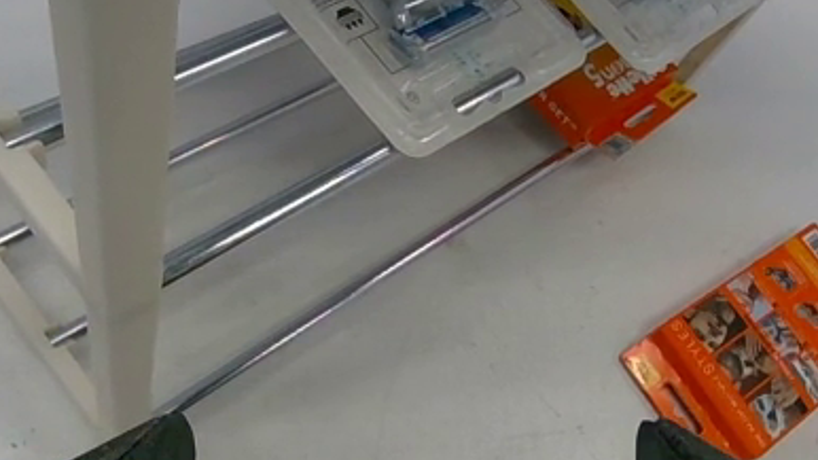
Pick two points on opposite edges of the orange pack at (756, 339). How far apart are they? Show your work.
Actual span ≈ 9.5 cm
Edges: (718, 288), (809, 411)
Span in the image = √((809 - 718)² + (411 - 288)²) = 153 px
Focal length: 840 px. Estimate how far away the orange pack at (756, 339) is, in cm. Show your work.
Distance from the camera = focal length × actual span / span in the image = 840 × 9.5 / 153 = 52.2 cm
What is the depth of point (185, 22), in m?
0.505
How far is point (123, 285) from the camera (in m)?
0.219
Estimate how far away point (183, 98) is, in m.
0.484
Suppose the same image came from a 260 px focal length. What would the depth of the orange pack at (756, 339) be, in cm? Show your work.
Distance from the camera = focal length × actual span / span in the image = 260 × 9.5 / 153 = 16.1 cm
